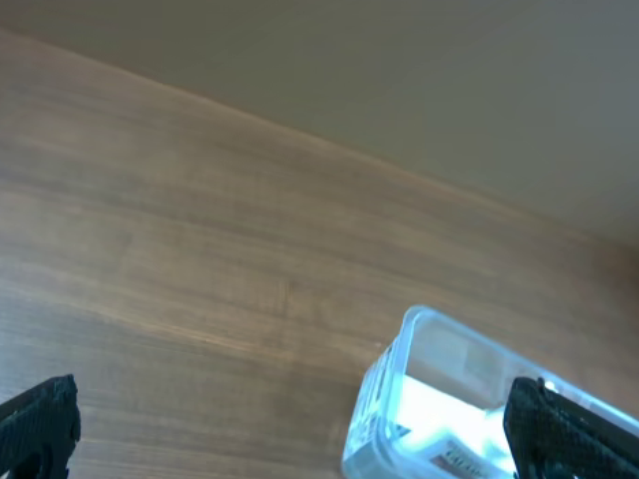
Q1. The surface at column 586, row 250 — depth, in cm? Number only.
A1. 75.5

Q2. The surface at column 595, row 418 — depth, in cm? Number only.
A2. 7.5

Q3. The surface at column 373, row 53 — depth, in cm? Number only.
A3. 57.9

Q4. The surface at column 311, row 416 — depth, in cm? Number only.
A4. 37.4

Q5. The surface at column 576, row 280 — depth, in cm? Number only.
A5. 68.1

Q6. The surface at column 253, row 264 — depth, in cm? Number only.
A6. 45.8

